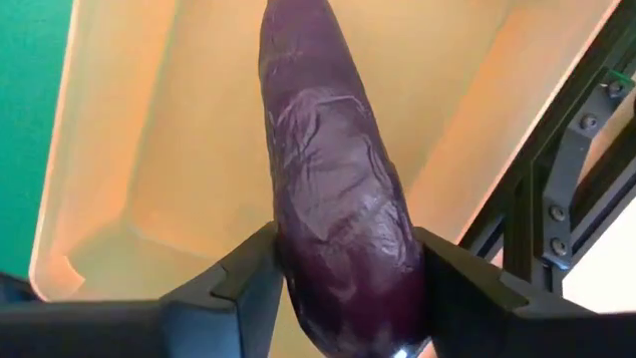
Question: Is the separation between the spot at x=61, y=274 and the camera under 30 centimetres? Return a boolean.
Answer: true

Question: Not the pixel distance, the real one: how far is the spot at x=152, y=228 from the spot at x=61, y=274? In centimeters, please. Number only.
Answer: 6.1

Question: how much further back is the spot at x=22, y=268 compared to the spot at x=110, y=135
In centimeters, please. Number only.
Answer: 6.2

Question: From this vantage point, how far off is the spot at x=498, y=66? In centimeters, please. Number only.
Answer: 17.0

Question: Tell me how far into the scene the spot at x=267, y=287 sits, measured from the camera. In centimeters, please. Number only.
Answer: 7.8

